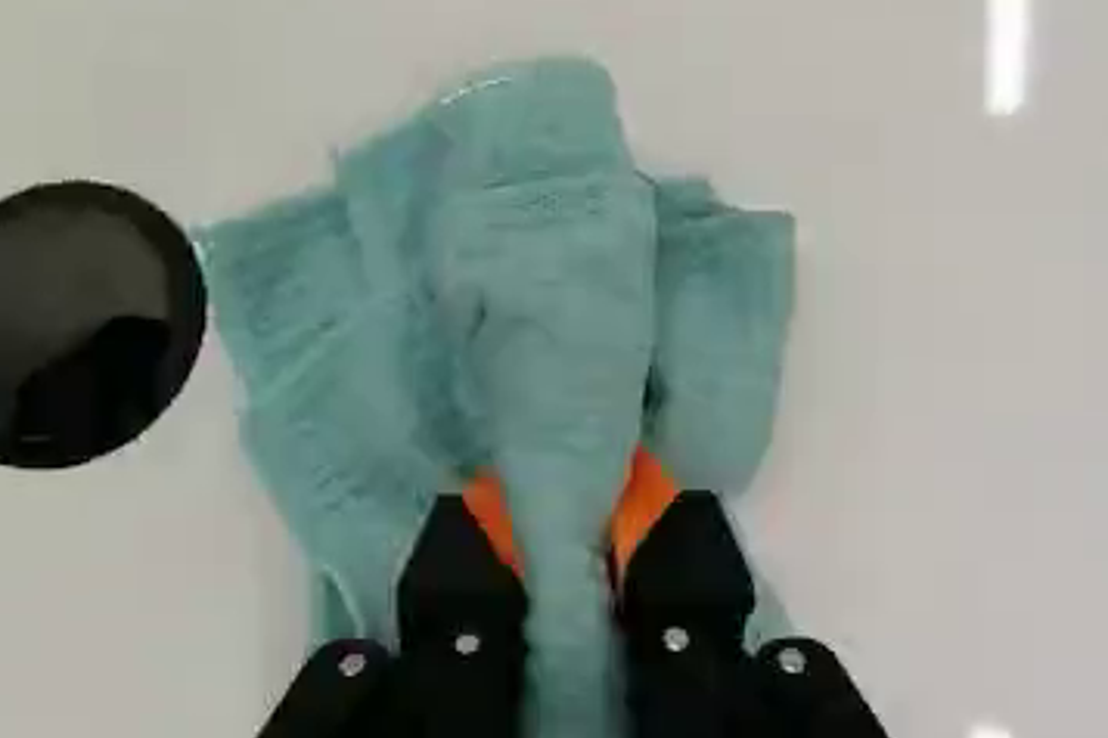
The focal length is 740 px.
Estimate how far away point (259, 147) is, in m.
0.239
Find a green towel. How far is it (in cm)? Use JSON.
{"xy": [498, 302], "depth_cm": 15.0}
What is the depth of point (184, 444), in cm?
22.0
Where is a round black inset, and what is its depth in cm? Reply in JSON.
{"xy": [57, 333], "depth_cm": 22.5}
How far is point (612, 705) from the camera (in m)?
0.120
